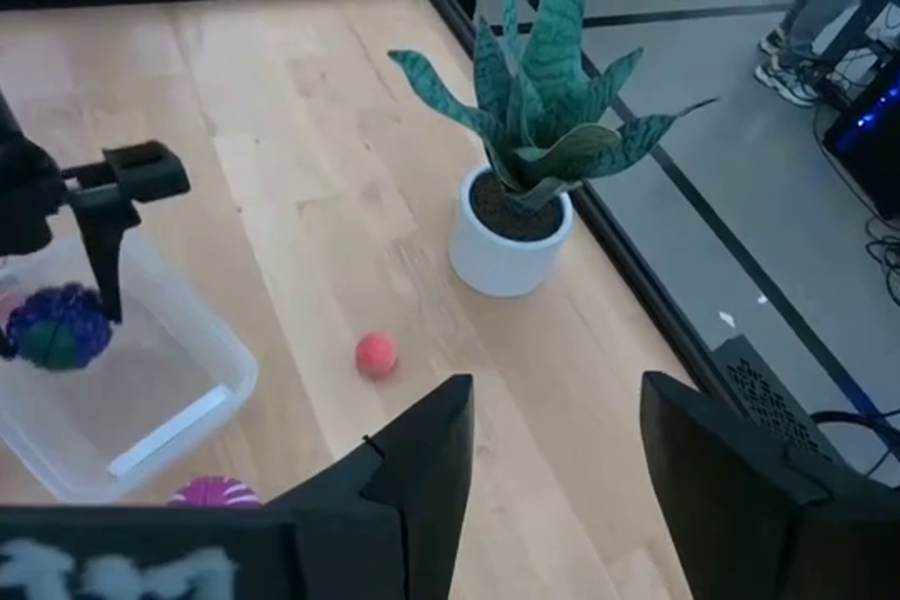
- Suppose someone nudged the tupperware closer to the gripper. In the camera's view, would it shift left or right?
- Right
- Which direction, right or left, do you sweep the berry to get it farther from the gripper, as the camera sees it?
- Left
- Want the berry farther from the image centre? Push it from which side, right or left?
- Right
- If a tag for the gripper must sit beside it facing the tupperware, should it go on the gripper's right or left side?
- Left
